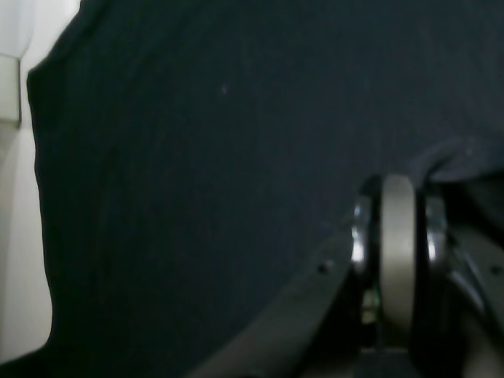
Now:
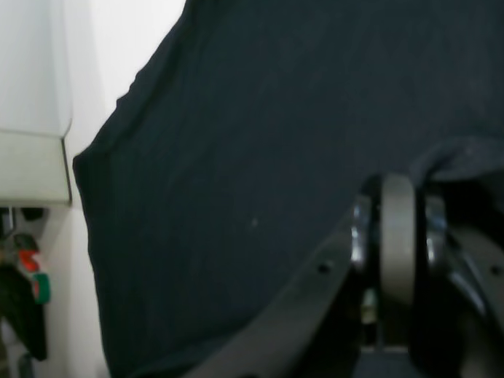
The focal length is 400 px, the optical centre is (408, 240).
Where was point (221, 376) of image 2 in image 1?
on the gripper
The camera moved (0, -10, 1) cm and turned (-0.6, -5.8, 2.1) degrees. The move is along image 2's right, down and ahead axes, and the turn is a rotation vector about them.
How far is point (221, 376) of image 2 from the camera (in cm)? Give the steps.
In image 1: it moves with the camera, so can't triangulate
Depth by eye ≈ 5.8 cm
